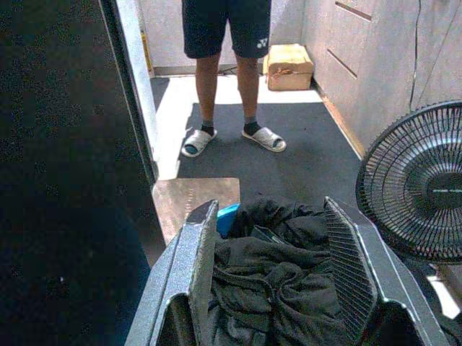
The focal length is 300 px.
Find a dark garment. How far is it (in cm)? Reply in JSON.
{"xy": [206, 17], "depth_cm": 104.1}
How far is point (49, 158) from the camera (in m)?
0.186
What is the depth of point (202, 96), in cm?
127.9
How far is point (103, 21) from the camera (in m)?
0.278
